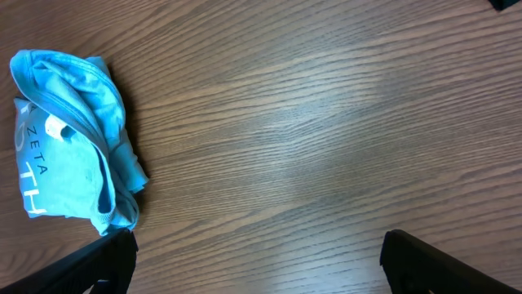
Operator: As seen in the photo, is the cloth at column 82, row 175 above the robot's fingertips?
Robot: Yes
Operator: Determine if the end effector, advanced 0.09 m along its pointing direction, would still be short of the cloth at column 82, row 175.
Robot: Yes
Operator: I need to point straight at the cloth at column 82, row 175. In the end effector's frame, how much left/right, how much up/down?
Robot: 0.207 m left, then 0.087 m down
